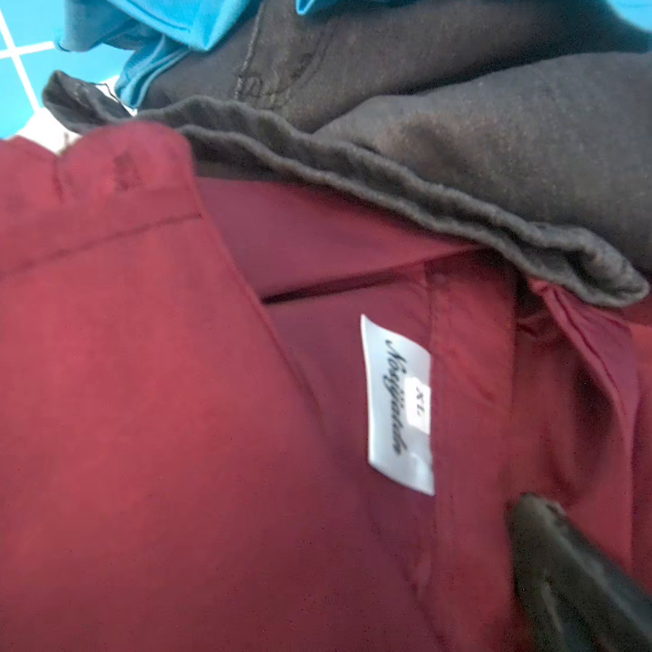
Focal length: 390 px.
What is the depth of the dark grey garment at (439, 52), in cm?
15.9
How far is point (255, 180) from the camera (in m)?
0.129
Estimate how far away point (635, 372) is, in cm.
10.4
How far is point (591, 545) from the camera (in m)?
0.072
